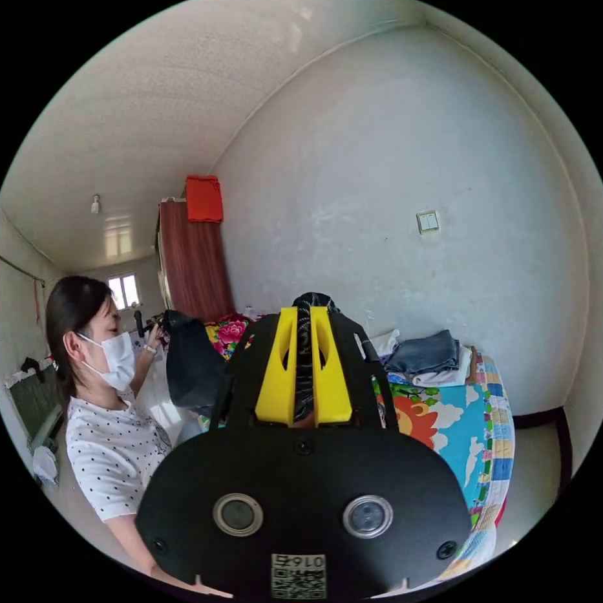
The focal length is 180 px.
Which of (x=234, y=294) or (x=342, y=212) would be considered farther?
(x=234, y=294)

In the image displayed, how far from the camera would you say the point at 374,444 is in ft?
0.14

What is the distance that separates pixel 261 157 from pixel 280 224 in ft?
2.39

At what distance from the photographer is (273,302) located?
1.73 meters

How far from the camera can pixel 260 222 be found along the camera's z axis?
1.57 metres

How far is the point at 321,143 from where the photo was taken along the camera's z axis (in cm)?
98.2

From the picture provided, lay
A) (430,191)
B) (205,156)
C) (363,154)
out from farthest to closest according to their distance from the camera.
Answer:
(205,156)
(363,154)
(430,191)

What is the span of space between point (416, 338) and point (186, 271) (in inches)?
84.65

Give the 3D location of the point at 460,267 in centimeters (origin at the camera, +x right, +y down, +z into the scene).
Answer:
(80.1, -17.8, 69.7)

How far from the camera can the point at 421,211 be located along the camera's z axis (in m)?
0.76

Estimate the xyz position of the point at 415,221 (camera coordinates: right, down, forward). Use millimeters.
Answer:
(600, -425, 792)

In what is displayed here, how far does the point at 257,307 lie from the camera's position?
1.91 m

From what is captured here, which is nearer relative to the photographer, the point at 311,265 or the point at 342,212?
the point at 342,212

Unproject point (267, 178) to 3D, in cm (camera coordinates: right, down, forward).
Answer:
(-30.5, -108.2, 138.1)

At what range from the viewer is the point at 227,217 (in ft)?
6.32

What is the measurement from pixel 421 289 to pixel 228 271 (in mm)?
2058

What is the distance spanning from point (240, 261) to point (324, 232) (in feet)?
3.67

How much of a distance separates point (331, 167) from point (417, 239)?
0.71 m

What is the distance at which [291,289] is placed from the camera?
152.5 centimetres

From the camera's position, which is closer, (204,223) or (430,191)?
(430,191)

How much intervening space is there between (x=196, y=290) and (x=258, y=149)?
1.59m

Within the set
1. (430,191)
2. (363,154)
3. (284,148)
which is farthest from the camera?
(284,148)

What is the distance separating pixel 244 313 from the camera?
1.78 metres
